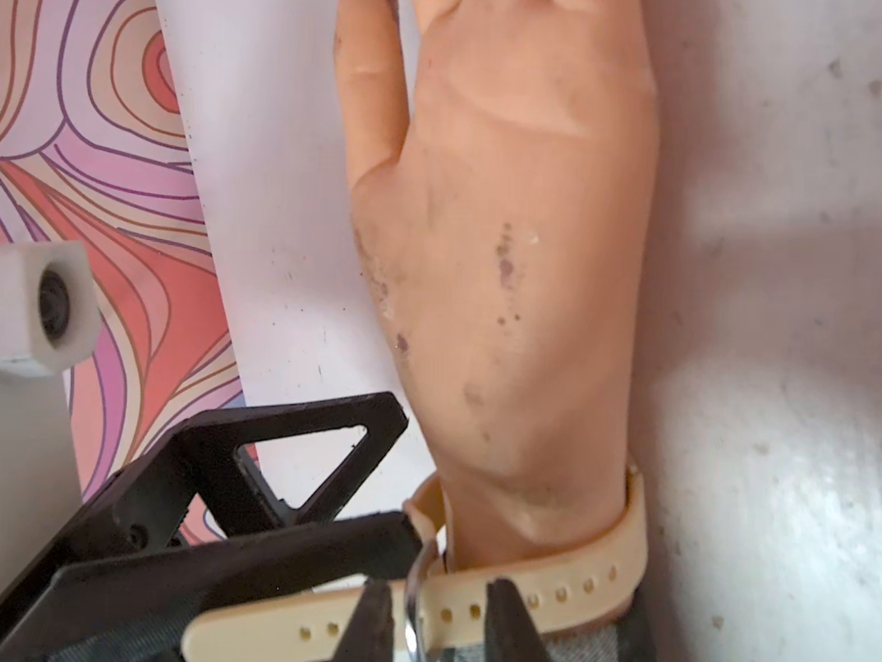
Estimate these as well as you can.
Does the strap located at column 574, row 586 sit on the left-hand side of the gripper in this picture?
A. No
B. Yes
A.
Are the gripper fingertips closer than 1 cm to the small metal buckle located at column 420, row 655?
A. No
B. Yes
A.
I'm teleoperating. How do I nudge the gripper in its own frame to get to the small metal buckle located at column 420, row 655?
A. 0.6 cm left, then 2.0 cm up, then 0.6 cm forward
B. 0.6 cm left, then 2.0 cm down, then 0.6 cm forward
B.
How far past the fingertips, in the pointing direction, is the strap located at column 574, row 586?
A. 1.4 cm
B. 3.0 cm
A.
